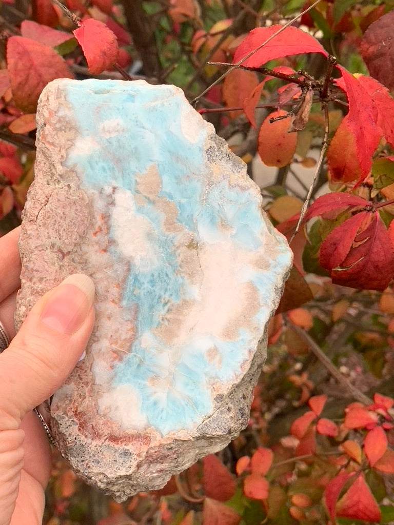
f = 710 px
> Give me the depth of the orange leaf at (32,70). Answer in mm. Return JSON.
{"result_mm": 288}
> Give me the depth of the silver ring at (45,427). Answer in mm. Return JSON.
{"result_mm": 300}
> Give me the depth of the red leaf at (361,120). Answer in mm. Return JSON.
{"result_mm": 244}
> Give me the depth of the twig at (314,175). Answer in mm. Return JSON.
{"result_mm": 268}
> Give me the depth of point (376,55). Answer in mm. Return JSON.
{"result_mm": 273}
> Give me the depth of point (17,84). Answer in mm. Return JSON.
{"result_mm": 288}
